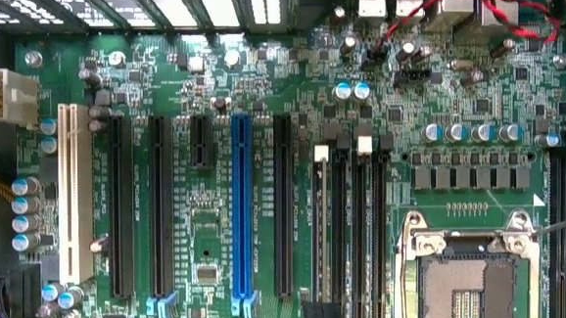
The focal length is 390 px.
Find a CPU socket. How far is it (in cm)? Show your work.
Location: (470, 302)
Endpoints: (395, 298), (539, 296)
Size in pixels = √((539 − 395)² + (298 − 296)²) = 144 px
True size ≈ 7.7 cm
Distance = focal length × true size / size in pixels = 390 × 7.7 / 144 = 20.9 cm
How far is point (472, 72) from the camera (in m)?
0.190
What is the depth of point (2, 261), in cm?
19.1
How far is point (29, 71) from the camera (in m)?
0.195
